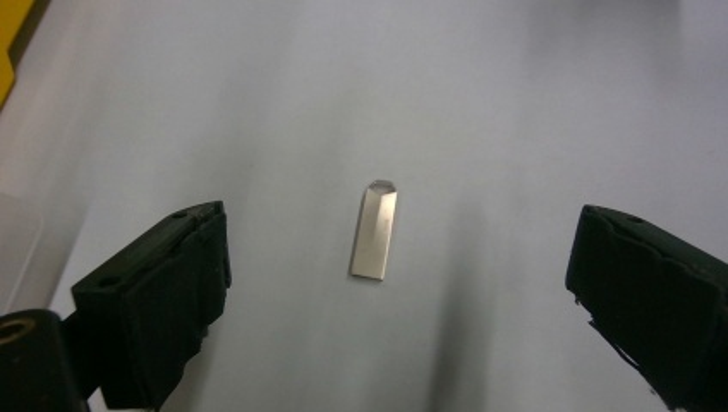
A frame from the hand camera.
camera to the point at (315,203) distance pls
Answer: Approx. 149 millimetres.
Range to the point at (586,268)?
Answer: Approx. 86 millimetres.
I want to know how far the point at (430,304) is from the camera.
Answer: Approx. 136 millimetres.
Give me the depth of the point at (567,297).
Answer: Approx. 135 millimetres.
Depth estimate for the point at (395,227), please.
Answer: Approx. 145 millimetres.
